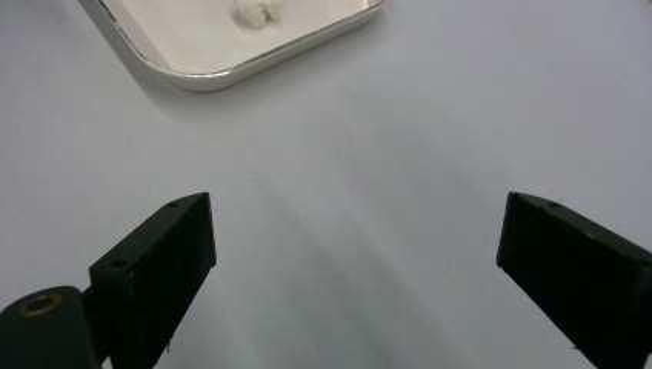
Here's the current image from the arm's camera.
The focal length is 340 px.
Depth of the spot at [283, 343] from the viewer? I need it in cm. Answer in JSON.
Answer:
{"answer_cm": 12.3}
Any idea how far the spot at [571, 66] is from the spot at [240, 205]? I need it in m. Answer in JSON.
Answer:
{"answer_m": 0.238}
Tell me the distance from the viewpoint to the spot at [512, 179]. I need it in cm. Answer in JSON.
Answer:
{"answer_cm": 17.7}
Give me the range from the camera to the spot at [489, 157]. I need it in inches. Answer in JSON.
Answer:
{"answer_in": 7.1}
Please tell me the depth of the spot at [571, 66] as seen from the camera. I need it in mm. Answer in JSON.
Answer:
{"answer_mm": 226}
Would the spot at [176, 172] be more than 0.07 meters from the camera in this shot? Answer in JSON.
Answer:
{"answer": true}
